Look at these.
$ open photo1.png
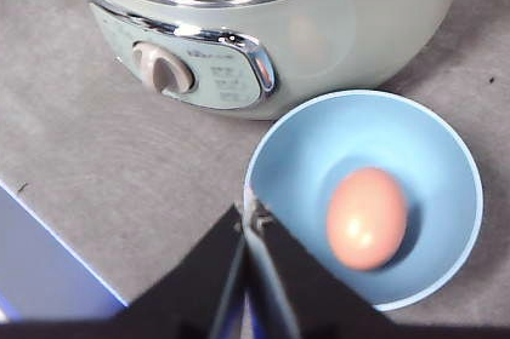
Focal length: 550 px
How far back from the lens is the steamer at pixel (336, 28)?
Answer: 28.3 centimetres, roughly.
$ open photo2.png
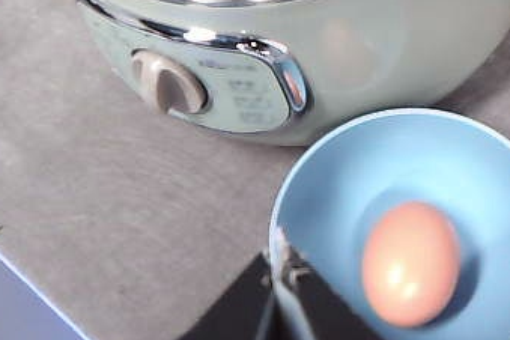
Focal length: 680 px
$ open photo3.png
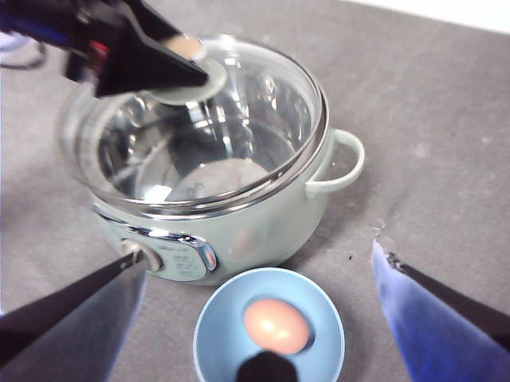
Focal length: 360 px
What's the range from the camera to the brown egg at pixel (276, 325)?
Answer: About 31.2 centimetres.
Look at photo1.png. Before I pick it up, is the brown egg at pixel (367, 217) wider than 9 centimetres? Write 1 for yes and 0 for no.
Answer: 0
